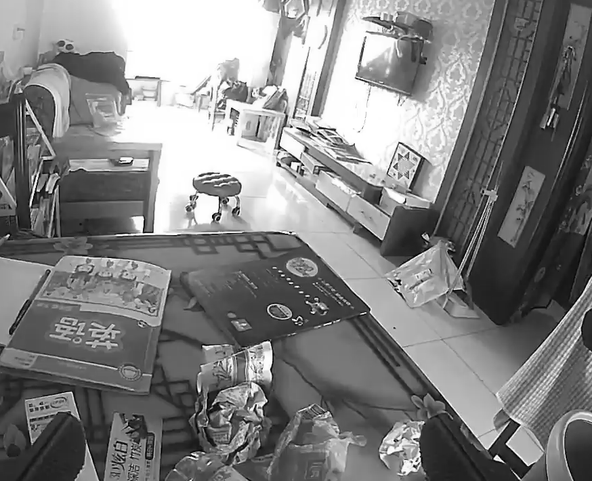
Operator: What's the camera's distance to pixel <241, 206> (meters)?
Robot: About 3.00m.
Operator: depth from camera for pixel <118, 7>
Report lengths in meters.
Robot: About 2.96m.
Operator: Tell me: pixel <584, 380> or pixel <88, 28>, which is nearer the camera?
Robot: Pixel <584, 380>.
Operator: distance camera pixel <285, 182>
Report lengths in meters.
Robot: About 3.75m.
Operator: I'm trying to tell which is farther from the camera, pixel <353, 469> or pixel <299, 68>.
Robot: Pixel <299, 68>.
